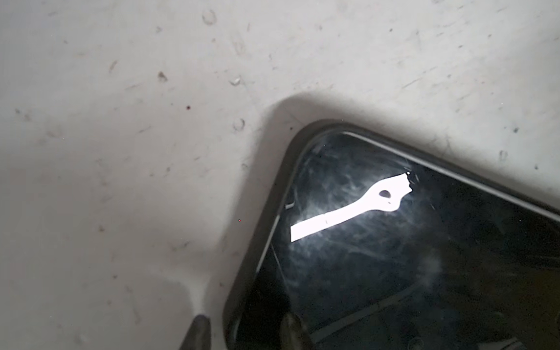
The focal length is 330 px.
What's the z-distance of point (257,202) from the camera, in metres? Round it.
0.10 metres or so.
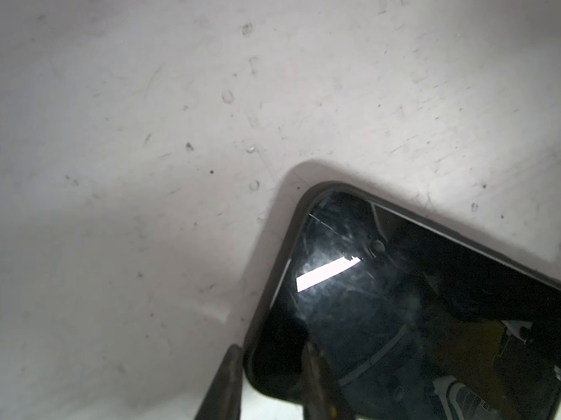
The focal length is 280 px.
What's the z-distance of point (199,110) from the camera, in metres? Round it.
0.09 metres or so.
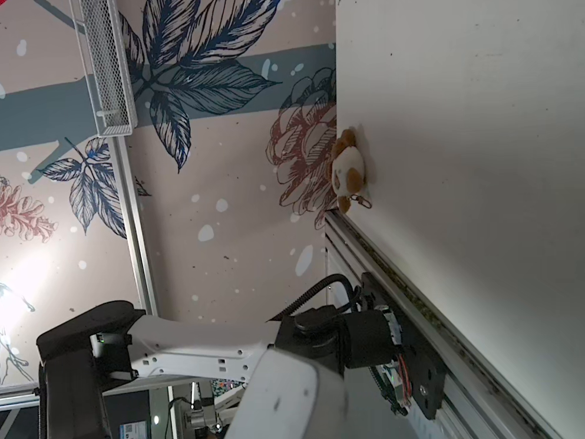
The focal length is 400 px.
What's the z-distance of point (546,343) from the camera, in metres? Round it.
0.28 metres or so.
